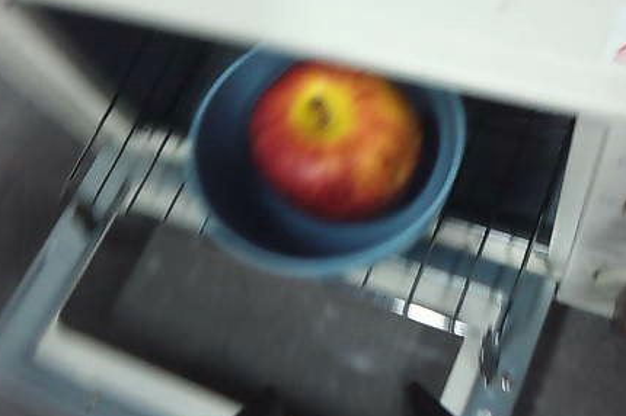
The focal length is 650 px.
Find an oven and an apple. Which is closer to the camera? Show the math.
Oven: pixel (623, 189), depth ≈ 21.3 cm
Apple: pixel (335, 134), depth ≈ 26.8 cm
Comparison: 21.3 < 26.8
Closer to the camera: oven
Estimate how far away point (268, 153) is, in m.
0.282
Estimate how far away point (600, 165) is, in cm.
20.5
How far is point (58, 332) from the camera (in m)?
0.420
